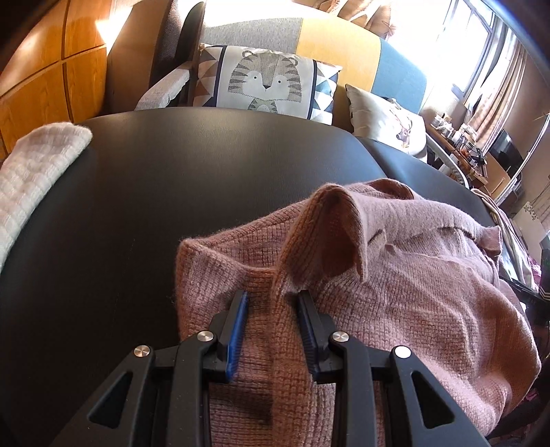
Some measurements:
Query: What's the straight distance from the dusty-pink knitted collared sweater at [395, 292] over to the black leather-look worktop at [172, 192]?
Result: Best guess: 209 mm.
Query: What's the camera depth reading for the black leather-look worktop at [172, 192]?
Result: 172 mm or so.
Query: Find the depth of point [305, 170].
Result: It's about 233 mm away.
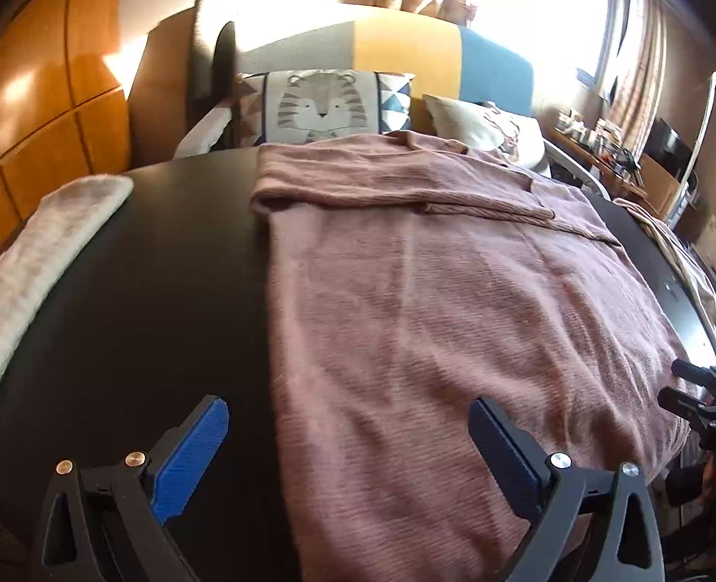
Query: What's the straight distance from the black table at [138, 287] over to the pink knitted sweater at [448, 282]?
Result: Best guess: 257 mm.
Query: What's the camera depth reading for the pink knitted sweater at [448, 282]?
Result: 210 mm or so.
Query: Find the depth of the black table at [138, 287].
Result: It's about 203 mm away.
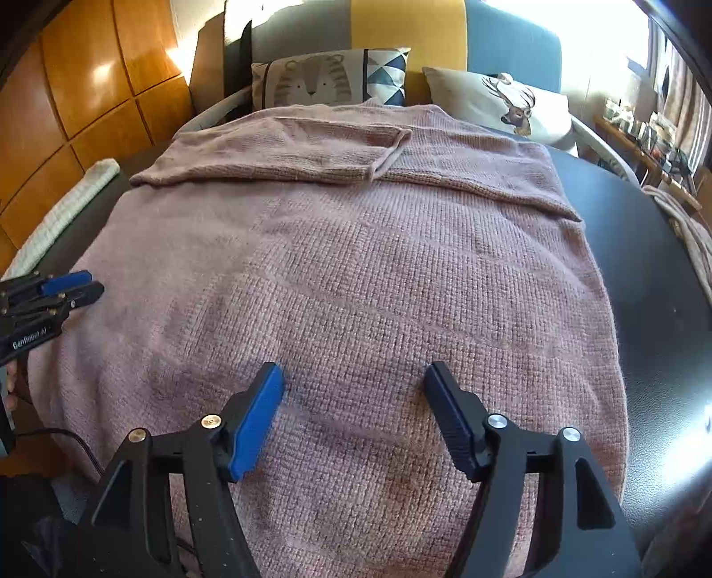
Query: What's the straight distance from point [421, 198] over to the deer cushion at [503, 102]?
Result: Best guess: 695 mm.
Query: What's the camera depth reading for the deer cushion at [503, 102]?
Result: 543 mm or so.
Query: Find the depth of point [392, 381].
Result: It's about 123 mm away.
